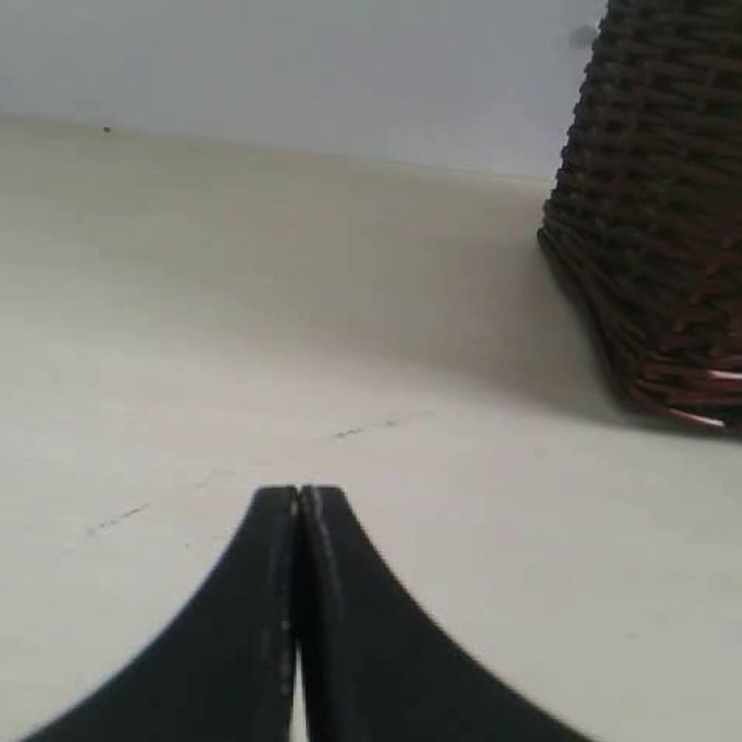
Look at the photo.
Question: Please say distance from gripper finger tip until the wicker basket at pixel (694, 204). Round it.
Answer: 33 cm

